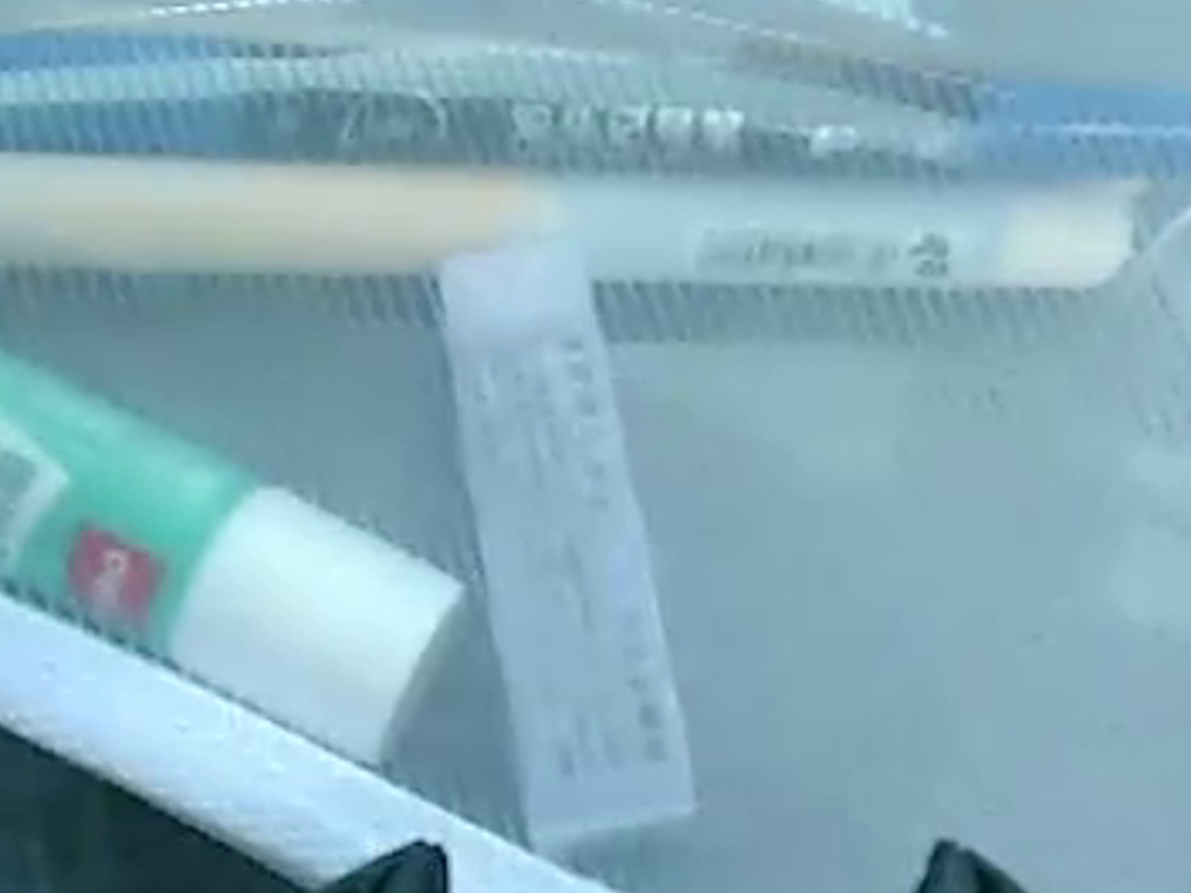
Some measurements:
> I'd like the real length of the tag located at (570, 573), please.
6.7 cm
> camera to the tag located at (570, 573) distance pls
16.4 cm
> Measure the width of the tag located at (570, 573) from the image.
1.8 cm
